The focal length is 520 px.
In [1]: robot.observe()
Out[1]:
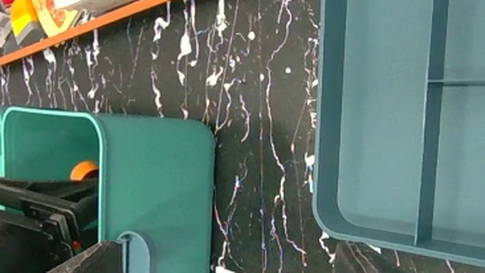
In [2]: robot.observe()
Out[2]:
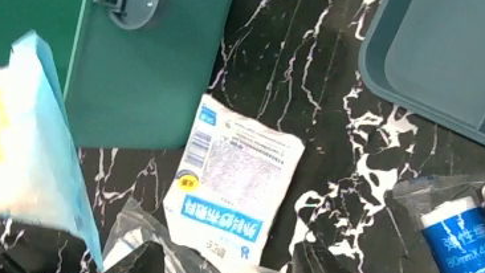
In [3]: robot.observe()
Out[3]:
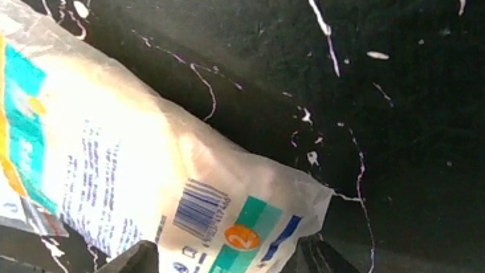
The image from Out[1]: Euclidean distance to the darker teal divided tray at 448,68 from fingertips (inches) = 10
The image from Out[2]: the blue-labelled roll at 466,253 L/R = right
